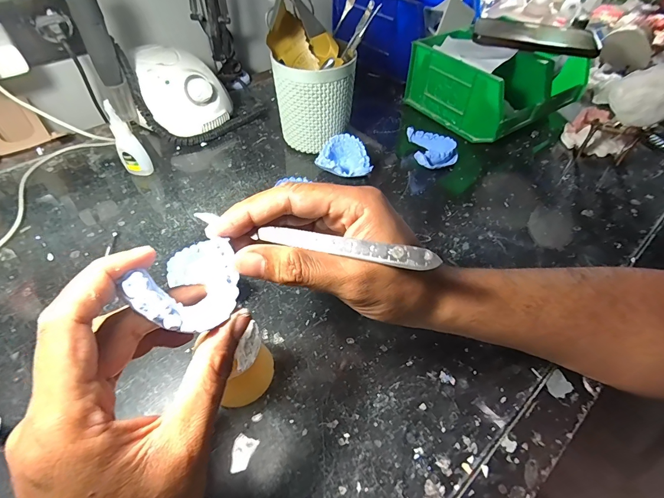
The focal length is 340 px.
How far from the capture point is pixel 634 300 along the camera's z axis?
0.226 metres

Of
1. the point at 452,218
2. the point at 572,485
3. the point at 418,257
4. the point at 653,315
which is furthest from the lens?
the point at 572,485

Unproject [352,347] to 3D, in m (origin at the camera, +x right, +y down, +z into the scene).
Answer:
(0.017, 0.081, 0.283)

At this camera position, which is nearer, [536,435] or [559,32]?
[536,435]

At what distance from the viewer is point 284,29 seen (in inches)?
15.14

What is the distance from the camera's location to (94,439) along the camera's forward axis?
130 mm

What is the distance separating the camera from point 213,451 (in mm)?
231

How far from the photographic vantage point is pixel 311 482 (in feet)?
0.729

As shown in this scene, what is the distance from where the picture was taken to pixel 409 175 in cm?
42.5

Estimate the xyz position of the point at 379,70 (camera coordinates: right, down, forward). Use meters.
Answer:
(0.080, -0.304, 0.583)

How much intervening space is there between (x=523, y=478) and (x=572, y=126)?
44.0cm

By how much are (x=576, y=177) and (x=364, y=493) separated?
42.2 cm

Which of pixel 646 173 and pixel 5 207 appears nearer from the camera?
pixel 5 207

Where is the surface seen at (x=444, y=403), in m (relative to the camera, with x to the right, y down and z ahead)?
(0.084, 0.115, 0.254)

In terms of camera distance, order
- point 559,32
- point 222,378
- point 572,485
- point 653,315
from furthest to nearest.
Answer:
point 572,485 → point 559,32 → point 653,315 → point 222,378

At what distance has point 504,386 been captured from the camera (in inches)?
10.39

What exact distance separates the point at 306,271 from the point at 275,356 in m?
0.126

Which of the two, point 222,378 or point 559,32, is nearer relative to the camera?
point 222,378

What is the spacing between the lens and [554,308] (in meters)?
0.222

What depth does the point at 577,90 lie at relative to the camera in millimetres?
490

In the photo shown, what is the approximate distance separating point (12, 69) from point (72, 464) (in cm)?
44.9

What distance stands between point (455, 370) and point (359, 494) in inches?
4.46

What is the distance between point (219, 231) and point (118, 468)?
0.111 metres
